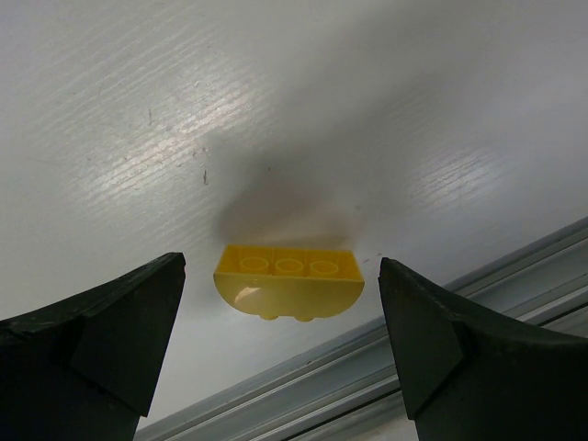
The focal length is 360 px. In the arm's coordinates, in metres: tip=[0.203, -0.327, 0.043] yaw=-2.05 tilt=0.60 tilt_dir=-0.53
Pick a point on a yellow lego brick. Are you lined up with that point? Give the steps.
Yellow lego brick: at (270, 284)
Going straight down, the gripper lands at: (279, 238)
Error right in the picture ≈ -0.003 m
Error up in the picture ≈ -0.011 m
Picture right, in the arm's axes = (cos(yaw), sin(yaw)) = (cos(-2.05), sin(-2.05)) = (-0.461, -0.887)
Picture up, in the arm's axes = (-sin(yaw), cos(yaw)) = (0.887, -0.461)
Move = error right · picture right + error up · picture up = -0.003 · (-0.461, -0.887) + (-0.011) · (0.887, -0.461) = (-0.008, 0.008) m
Goal = tip + move = (0.203, -0.327) + (-0.008, 0.008) = (0.195, -0.319) m
Distance to move = √((-0.008)² + 0.008²) = 0.011 m
Lined up (within 0.02 m)? 0.011 < 0.02, so yes
